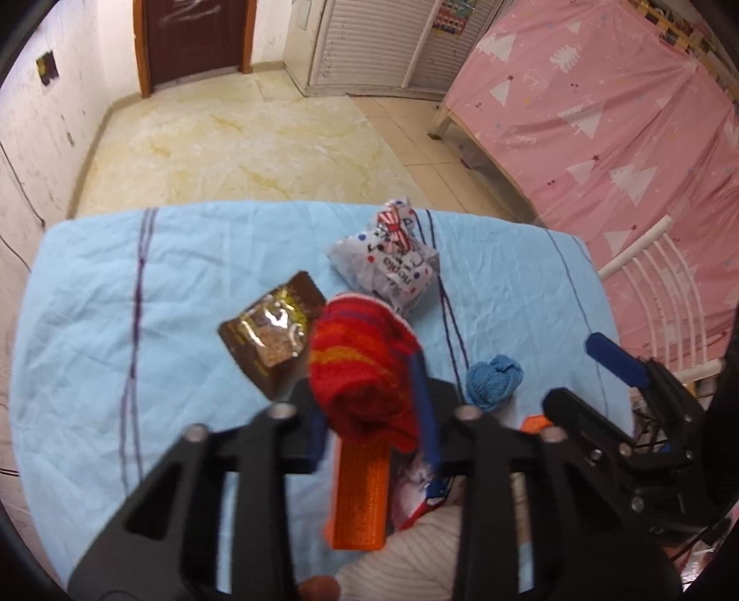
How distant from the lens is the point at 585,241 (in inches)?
39.87

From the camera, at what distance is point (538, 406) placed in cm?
17.4

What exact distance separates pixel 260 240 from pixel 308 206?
42 mm

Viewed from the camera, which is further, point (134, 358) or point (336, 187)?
point (336, 187)

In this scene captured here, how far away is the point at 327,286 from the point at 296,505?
0.13m

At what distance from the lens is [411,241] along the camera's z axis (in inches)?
6.42

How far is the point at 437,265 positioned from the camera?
0.18 m

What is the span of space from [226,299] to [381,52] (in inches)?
80.03

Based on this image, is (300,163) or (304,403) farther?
(300,163)

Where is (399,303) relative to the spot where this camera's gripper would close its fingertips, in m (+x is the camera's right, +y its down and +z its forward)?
(0.014, -0.028, 0.030)

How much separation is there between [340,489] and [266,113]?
1813 millimetres

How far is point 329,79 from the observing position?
4.842ft

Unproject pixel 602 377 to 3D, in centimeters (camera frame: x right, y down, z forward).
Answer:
(22.8, 8.4, 20.7)

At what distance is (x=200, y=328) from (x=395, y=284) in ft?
0.37

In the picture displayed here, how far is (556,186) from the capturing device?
107.1 centimetres

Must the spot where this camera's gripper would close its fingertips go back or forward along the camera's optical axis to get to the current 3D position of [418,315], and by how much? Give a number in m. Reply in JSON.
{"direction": "forward", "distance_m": 0.048}

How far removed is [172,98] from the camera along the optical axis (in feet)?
4.12

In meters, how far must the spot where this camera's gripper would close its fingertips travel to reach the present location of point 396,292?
0.04

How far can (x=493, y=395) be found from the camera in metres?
0.14

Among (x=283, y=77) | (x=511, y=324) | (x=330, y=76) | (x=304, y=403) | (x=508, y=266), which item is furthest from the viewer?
(x=283, y=77)

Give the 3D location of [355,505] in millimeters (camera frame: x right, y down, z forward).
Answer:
(-8, 94, 100)

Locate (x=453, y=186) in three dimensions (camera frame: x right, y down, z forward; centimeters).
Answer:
(44.0, -58.2, 145.6)

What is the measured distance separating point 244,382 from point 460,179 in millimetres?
1644

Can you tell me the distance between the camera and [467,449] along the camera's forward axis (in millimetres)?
66

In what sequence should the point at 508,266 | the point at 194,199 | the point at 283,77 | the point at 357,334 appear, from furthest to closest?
1. the point at 283,77
2. the point at 194,199
3. the point at 508,266
4. the point at 357,334

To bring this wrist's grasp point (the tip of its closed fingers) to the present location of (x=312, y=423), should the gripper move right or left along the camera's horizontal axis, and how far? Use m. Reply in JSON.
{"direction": "left", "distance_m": 0.018}

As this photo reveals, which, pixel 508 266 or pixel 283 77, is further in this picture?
pixel 283 77
